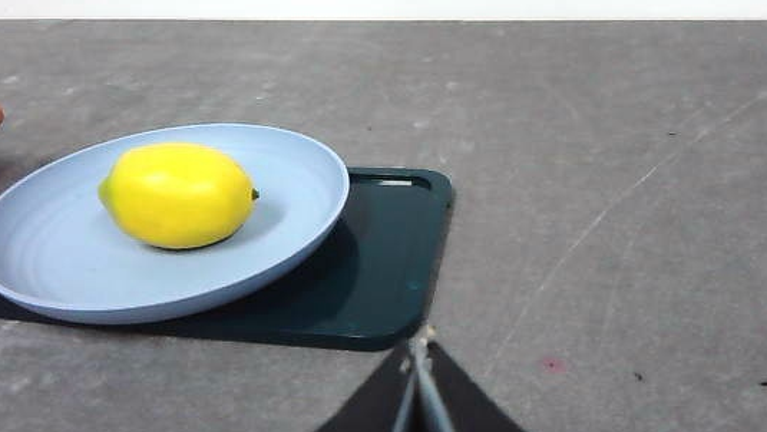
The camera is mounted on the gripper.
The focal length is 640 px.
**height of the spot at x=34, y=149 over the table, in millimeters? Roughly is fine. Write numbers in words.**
zero millimetres

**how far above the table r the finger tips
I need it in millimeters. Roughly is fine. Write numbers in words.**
one hundred twenty-two millimetres

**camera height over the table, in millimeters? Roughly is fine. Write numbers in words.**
two hundred sixteen millimetres

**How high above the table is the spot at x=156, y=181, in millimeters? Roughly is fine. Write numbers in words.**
fifty-five millimetres

